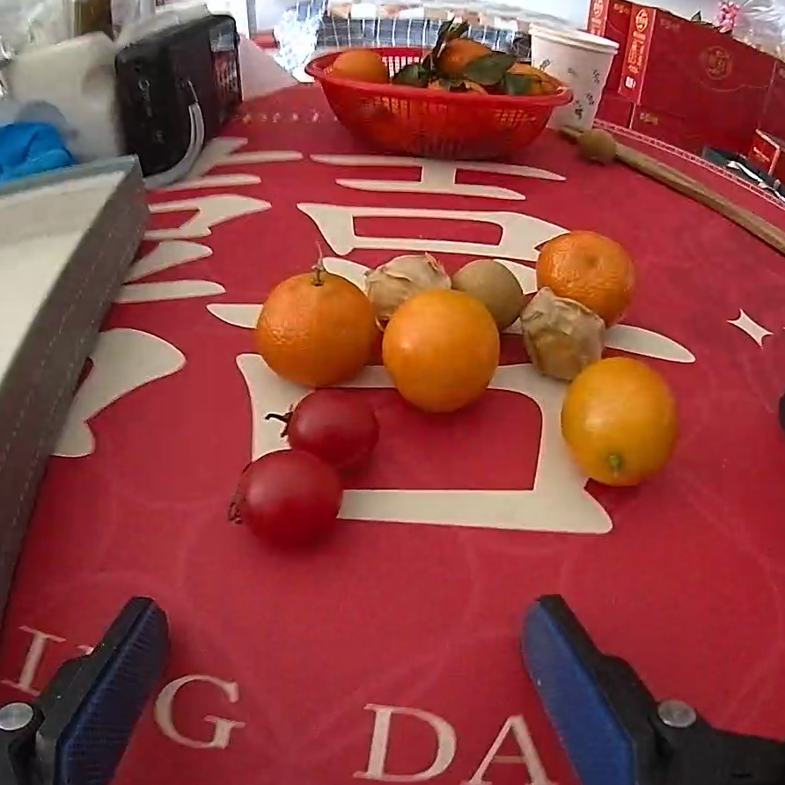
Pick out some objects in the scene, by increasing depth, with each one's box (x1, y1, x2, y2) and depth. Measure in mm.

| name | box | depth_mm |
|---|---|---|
| orange fruit | [561, 357, 678, 486] | 121 |
| red cherry tomato | [229, 449, 342, 547] | 123 |
| red cherry tomato | [268, 389, 379, 473] | 135 |
| orange fruit | [382, 289, 500, 414] | 139 |
| orange fruit | [255, 267, 378, 388] | 146 |
| orange fruit | [537, 231, 635, 326] | 161 |
| brown round fruit | [451, 259, 526, 331] | 164 |
| orange fruit | [437, 37, 493, 76] | 243 |
| orange fruit | [327, 48, 391, 84] | 254 |
| red plastic basket | [307, 47, 572, 160] | 254 |
| white paper cup | [530, 25, 620, 130] | 285 |

